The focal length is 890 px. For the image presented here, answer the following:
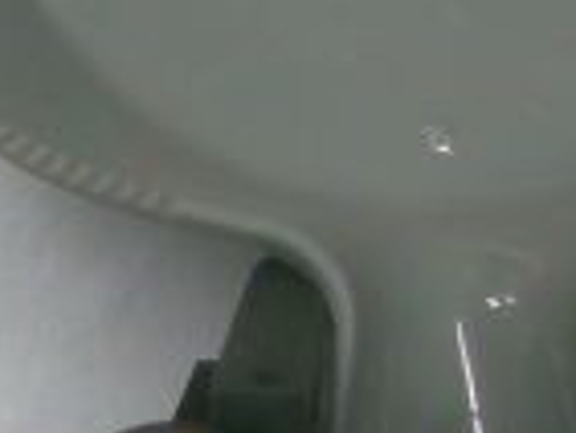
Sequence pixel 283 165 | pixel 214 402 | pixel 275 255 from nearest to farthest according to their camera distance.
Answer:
pixel 214 402 → pixel 275 255 → pixel 283 165

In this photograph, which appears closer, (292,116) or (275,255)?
(275,255)

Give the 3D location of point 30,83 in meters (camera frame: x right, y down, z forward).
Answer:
(-0.034, -0.018, 0.125)

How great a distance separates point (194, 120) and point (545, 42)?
6.0 cm

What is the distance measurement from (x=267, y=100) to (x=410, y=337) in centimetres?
6.8

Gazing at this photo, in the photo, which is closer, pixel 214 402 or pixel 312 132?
pixel 214 402

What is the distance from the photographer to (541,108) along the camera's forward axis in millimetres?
140

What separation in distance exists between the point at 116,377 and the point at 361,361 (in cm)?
7.2

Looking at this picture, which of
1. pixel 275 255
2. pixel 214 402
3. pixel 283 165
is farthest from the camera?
pixel 283 165

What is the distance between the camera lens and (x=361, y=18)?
157 millimetres

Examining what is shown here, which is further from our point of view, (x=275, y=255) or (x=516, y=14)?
(x=516, y=14)

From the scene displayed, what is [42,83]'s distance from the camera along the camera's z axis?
0.422ft

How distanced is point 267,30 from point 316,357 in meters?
0.088

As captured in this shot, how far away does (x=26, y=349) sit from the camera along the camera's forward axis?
15.1 centimetres

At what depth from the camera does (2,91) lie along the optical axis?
0.364 feet

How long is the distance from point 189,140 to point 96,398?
4.5cm

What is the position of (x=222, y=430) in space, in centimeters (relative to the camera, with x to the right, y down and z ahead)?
(-0.5, 1.8, 7.4)

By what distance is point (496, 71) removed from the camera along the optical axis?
14.6 cm

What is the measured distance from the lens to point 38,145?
0.096 meters

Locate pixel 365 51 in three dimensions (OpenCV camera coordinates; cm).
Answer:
(1.3, -2.8, 15.2)

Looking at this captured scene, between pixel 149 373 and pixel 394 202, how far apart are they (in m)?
0.051

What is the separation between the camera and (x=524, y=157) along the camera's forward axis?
133 mm

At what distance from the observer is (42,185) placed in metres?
0.163
